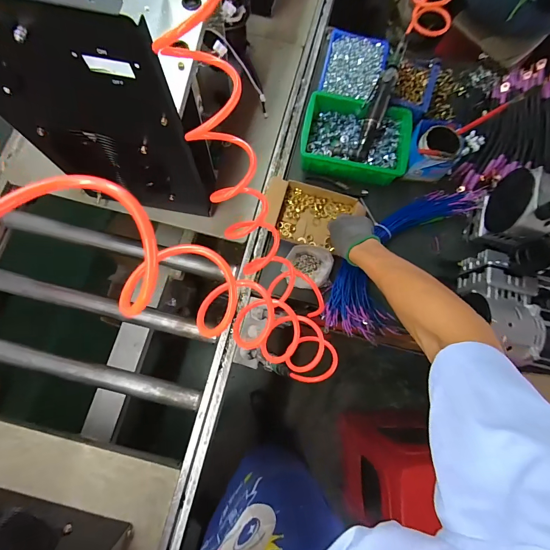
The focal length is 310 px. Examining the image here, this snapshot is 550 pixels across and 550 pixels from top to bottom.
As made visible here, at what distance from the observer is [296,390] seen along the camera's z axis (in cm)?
133.9

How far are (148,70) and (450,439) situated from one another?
47.6 cm

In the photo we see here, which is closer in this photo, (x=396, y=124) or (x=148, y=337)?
(x=396, y=124)

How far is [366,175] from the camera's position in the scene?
28.88 inches

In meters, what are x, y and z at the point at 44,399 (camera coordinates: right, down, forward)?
(-0.819, 0.445, 1.115)

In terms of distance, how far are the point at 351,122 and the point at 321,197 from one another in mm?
216

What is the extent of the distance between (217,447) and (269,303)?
45.41 inches

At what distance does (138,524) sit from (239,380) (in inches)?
30.33

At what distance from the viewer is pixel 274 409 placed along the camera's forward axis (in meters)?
1.339

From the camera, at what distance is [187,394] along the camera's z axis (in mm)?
684

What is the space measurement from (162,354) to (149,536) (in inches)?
30.67

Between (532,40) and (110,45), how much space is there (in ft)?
4.671

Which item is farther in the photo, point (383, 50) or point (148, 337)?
point (148, 337)

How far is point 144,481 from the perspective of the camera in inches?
24.75

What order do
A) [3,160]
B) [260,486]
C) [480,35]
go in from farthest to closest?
[480,35], [3,160], [260,486]

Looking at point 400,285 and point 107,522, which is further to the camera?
point 107,522

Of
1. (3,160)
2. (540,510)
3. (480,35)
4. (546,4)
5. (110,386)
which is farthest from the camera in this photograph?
(480,35)

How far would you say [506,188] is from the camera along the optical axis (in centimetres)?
60.2

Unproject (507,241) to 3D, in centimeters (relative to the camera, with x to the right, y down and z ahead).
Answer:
(48.4, -7.0, 65.3)

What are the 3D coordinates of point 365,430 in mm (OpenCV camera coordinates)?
(351, 606, 1220)

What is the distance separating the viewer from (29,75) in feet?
1.328

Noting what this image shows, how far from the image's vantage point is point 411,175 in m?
0.752

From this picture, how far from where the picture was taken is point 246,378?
1.372 metres
